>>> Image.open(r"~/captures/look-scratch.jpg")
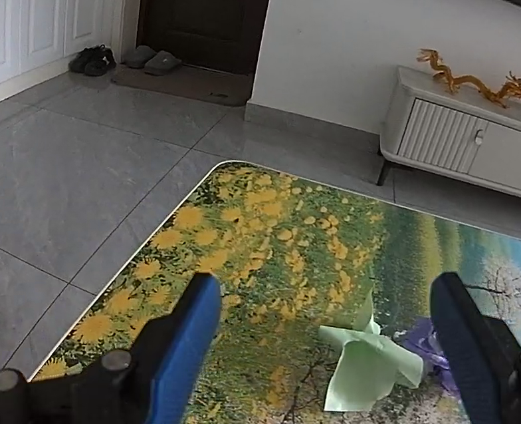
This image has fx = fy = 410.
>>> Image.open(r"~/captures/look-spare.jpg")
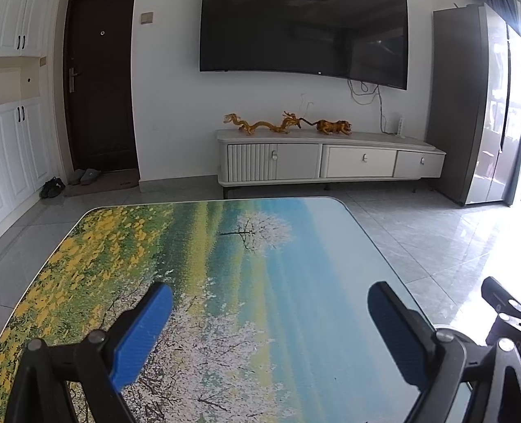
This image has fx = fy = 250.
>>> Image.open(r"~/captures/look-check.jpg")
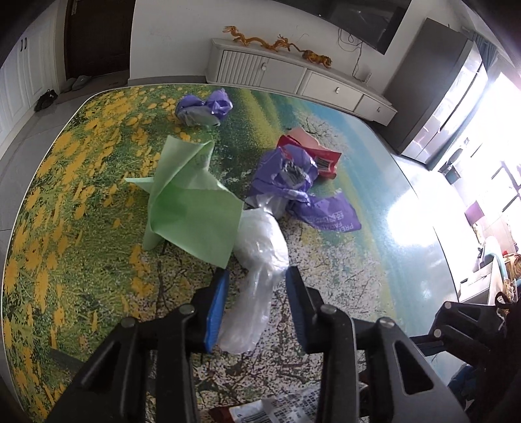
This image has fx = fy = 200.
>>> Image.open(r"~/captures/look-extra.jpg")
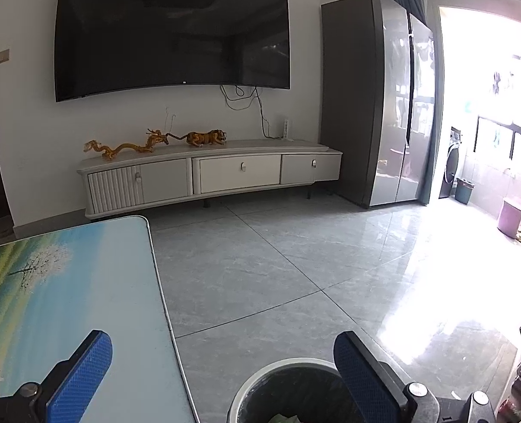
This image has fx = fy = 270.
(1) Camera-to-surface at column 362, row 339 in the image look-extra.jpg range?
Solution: 79 cm from the camera.
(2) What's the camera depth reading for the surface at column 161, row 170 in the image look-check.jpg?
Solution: The camera is 9 cm from the surface at column 161, row 170 in the image look-check.jpg.
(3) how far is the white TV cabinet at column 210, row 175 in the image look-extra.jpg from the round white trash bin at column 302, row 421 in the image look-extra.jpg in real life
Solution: My estimate is 136 cm.
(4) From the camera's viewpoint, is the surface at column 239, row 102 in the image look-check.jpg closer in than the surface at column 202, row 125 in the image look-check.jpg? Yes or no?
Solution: no
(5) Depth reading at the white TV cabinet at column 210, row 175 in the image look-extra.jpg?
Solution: Looks like 155 cm.
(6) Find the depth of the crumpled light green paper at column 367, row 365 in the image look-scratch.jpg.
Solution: 27 cm.
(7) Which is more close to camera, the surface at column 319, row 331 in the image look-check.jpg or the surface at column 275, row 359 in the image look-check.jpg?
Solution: It looks like the surface at column 319, row 331 in the image look-check.jpg is nearer.
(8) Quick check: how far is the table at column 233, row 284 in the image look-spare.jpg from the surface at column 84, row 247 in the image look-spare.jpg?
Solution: Best guess: 29 cm.
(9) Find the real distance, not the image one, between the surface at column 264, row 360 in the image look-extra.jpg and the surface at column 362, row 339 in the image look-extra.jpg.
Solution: Around 36 cm, point to point.
